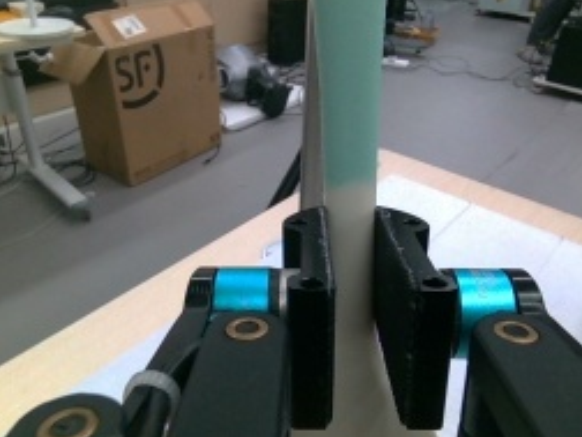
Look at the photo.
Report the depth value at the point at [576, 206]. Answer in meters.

roughly 2.006m

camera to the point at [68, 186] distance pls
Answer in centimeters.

roughly 189.7cm

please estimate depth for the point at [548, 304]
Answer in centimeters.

roughly 52.9cm

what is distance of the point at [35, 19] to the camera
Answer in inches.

roughly 57.0in

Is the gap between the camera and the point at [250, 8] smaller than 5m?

yes

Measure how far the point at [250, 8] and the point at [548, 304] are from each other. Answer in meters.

roughly 3.209m

